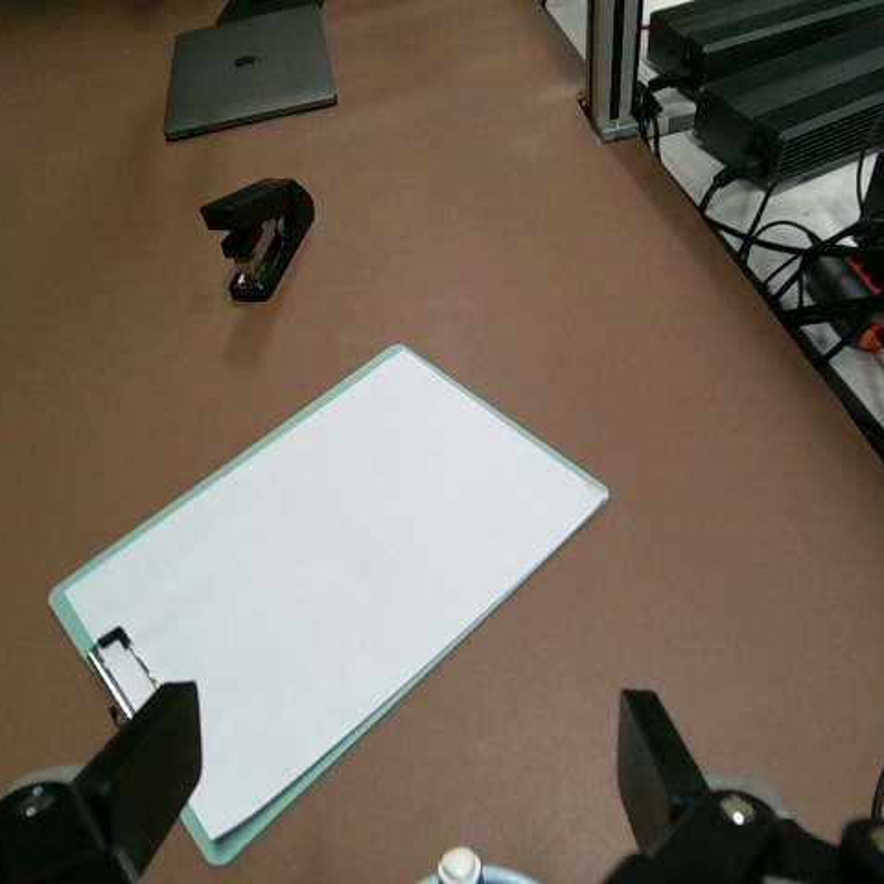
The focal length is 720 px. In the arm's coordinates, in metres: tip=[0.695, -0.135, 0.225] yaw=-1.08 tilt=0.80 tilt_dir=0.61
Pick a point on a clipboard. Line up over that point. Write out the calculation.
Clipboard: at (314, 579)
Spot straight below the gripper: (497, 862)
Error right in the image ≈ -0.109 m
Error up in the image ≈ 0.161 m
Image right, in the arm's axes = (cos(yaw), sin(yaw)) = (cos(-1.08), sin(-1.08)) = (0.471, -0.882)
Image up, in the arm's axes = (-sin(yaw), cos(yaw)) = (0.882, 0.471)
Move = error right × image right + error up × image up = -0.109 × (0.471, -0.882) + 0.161 × (0.882, 0.471) = (0.091, 0.172) m
Target = tip + move = (0.695, -0.135) + (0.091, 0.172) = (0.786, 0.037) m
Distance to move = √(0.091² + 0.172²) = 0.195 m
Already lined up (within 0.02 m)? 0.195 ≥ 0.02, so no
